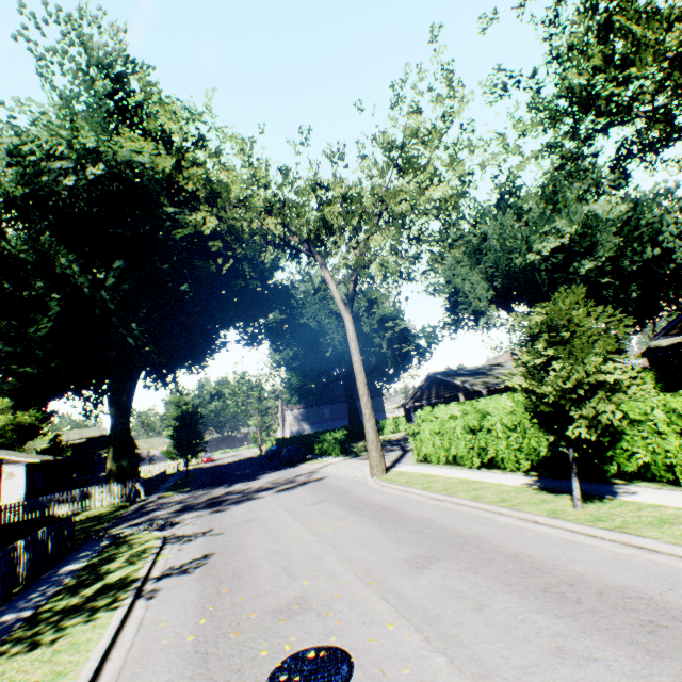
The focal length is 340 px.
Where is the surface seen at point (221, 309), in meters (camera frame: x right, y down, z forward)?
(-12.83, -3.36, 36.50)

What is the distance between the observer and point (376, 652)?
453cm

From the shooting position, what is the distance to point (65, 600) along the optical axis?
8.06 meters

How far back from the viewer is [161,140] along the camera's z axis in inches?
930

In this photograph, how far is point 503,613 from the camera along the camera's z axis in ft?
16.0

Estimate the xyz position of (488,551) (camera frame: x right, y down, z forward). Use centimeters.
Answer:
(299, 427, 692)

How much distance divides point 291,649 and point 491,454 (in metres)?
11.4

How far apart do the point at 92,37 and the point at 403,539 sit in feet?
97.9

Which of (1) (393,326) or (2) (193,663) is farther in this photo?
(1) (393,326)

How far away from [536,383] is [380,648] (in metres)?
6.23

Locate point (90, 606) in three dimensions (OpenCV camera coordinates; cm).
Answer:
(-547, 580, 744)

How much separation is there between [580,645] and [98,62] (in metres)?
32.2

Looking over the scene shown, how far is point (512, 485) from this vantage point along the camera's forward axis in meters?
11.1

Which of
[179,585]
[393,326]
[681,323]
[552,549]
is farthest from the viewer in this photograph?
[393,326]

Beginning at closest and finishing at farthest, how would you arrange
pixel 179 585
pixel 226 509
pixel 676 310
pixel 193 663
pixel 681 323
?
pixel 193 663, pixel 179 585, pixel 226 509, pixel 681 323, pixel 676 310

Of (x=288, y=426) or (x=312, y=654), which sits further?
(x=288, y=426)

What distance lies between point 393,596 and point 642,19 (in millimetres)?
16251

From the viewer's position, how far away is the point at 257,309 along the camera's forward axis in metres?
40.0

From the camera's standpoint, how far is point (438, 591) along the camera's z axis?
5.73 metres

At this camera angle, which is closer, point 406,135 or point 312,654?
point 312,654

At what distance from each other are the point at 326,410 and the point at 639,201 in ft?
198

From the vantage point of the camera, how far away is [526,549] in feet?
22.1

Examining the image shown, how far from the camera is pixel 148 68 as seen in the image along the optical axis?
71.1ft
